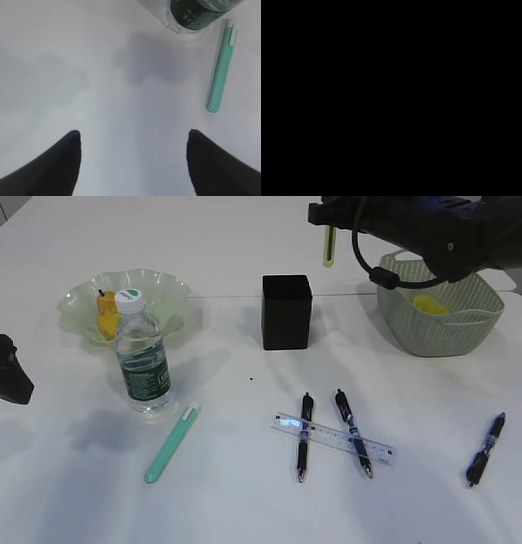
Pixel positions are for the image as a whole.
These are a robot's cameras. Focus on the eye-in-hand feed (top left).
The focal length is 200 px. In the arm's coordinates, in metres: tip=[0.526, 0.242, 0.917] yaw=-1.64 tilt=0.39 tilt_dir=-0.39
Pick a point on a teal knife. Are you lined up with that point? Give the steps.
Teal knife: at (221, 69)
Spot straight below the gripper: (118, 118)
Gap right in the picture: about 0.136 m
Gap up in the picture: about 0.067 m
Picture right, in the arm's axes = (cos(yaw), sin(yaw)) = (cos(-1.64), sin(-1.64)) = (-0.069, -0.998)
Picture up, in the arm's axes = (-sin(yaw), cos(yaw)) = (0.998, -0.069)
Move = gap right * picture right + gap up * picture up = 0.136 * (-0.069, -0.998) + 0.067 * (0.998, -0.069) = (0.057, -0.140) m
Target = tip + move = (0.526, 0.242) + (0.057, -0.140) = (0.583, 0.102) m
Length of the move = sqrt(0.057^2 + (-0.140)^2) = 0.151 m
Lined up (within 0.02 m)? 0.151 >= 0.02, so no
